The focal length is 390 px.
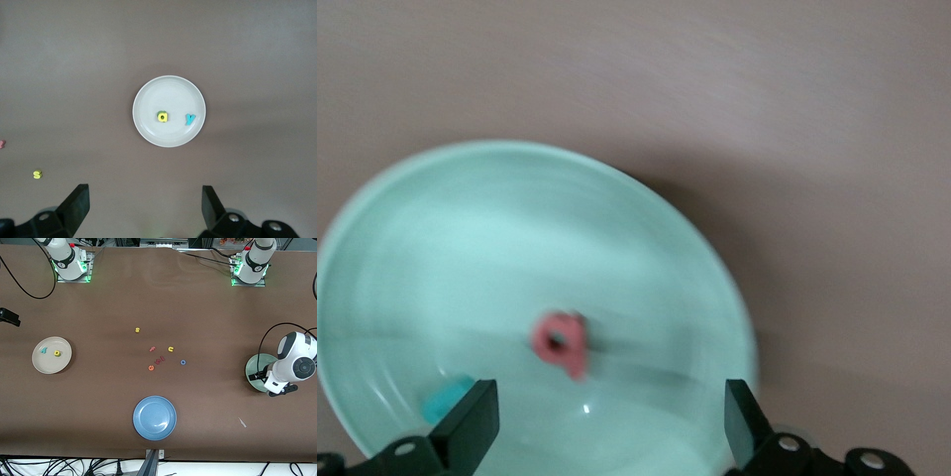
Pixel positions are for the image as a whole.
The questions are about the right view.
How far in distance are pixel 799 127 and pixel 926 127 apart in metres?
0.049

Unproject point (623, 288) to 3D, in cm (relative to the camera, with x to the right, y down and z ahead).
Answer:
(-0.6, 2.1, 17.7)

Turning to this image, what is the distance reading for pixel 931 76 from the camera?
0.148 meters

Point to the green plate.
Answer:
(514, 218)

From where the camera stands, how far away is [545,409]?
0.199 metres

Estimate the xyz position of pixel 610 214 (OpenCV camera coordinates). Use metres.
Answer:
(-0.011, -0.012, 0.165)

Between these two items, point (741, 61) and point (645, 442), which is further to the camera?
point (645, 442)

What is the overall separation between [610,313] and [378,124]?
13.6 centimetres

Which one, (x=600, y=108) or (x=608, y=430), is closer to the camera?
(x=600, y=108)

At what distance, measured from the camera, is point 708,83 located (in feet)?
0.510

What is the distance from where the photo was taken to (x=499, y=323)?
0.620 ft

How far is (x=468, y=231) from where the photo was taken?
0.177 m

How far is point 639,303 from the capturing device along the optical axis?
17.9cm

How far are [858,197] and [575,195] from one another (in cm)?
12.1

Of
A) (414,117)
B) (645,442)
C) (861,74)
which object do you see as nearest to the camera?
(861,74)

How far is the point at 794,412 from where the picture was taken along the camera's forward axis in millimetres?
192

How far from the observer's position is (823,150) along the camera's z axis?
0.520 ft

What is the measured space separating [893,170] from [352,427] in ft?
0.903
